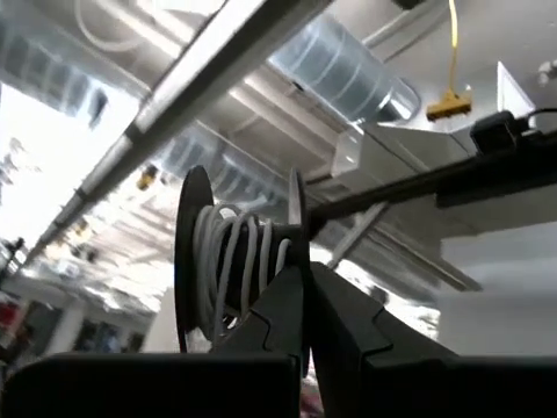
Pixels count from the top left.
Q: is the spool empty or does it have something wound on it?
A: It has a light grey cord or filament loosely wound on it.
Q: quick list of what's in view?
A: A black spool with pale cord, black gripper parts, a dark bar, ceiling beams, silver ducting and a yellow fitting hanging on a yellow cord.
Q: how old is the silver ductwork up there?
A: Can't tell its age from the photo.
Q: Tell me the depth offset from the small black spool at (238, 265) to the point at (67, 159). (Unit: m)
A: Approximately 3.5 m.
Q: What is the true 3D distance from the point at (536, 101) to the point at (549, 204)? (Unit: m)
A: My estimate is 1.3 m.
